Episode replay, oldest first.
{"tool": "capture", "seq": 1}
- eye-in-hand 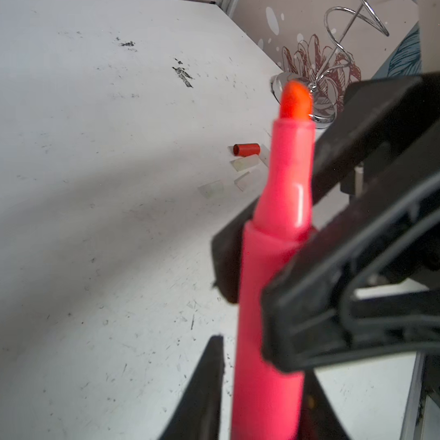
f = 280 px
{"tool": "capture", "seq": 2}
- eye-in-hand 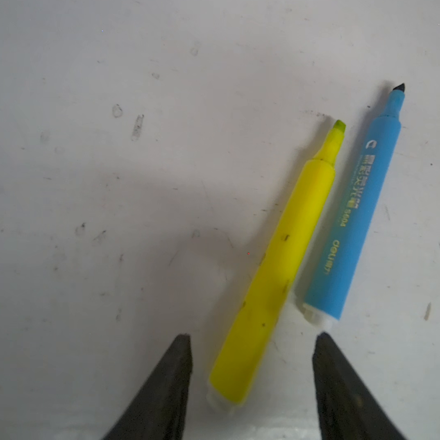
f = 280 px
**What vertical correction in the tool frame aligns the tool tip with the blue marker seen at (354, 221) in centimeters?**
2.1 centimeters up

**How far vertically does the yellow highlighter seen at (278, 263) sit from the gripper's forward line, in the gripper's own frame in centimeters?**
1.3 centimeters up

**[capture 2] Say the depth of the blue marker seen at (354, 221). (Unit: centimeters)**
12.1 centimeters

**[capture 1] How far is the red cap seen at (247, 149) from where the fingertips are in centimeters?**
31.3 centimeters

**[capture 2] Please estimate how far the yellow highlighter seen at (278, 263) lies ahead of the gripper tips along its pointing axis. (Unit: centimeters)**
2.5 centimeters

